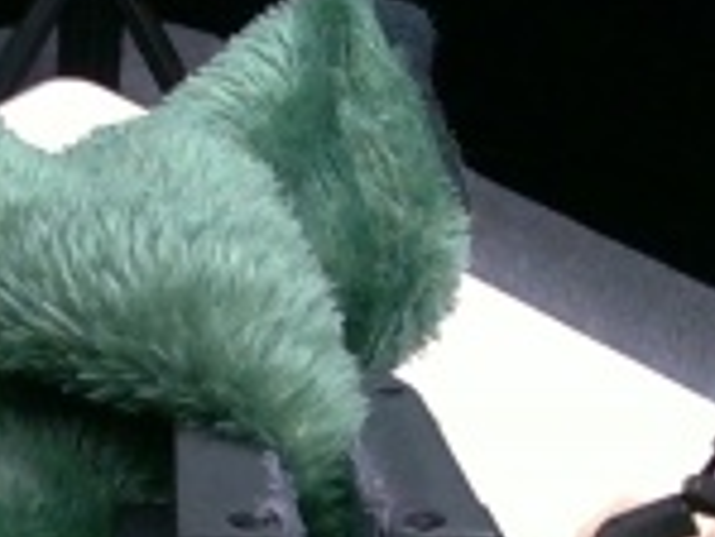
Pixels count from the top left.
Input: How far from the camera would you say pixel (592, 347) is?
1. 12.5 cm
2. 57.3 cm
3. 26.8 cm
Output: 2.
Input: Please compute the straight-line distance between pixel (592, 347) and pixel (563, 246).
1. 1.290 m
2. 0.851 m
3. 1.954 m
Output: 1.
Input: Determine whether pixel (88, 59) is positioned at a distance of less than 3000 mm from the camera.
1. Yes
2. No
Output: 1.
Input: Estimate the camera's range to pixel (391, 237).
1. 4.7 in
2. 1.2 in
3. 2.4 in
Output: 1.
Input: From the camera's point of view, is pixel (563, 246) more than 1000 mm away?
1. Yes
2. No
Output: 1.
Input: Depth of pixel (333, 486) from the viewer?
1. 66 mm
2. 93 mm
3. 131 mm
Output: 2.
